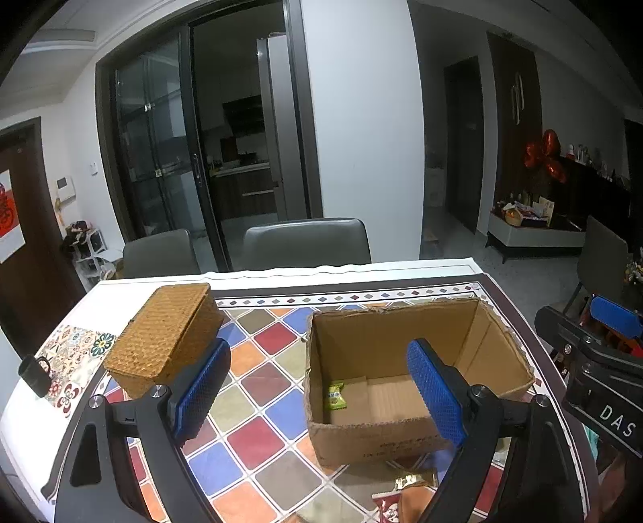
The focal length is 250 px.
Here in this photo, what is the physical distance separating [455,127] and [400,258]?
93.76 inches

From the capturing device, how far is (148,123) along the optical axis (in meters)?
1.149

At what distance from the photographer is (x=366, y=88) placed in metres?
0.989

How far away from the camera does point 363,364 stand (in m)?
0.336

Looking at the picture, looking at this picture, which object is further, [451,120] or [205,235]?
[451,120]

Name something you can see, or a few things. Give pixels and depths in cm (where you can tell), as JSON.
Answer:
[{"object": "red packet", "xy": [387, 503]}, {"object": "green snack packet", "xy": [334, 396], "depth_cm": 32.6}, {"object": "black mug", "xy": [34, 375]}, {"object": "woven lidded basket", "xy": [165, 334], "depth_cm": 35.9}, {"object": "open cardboard box", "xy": [506, 353], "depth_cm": 21.3}]

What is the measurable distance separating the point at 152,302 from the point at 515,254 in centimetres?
274.4

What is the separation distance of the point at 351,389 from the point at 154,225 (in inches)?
73.68

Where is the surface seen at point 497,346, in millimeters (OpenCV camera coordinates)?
(219, 89, 235)

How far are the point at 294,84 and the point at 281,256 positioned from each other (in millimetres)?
993

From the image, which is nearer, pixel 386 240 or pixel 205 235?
pixel 386 240

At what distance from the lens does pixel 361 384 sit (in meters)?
0.342

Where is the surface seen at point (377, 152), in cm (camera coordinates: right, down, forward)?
(31.4, -64.0, 117.8)

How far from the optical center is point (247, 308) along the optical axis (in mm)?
556

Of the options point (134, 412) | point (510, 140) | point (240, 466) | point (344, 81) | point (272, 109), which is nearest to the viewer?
point (134, 412)

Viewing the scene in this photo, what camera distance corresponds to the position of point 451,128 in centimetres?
253.6

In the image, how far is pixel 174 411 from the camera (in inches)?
2.39

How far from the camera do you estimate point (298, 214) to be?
5.027ft
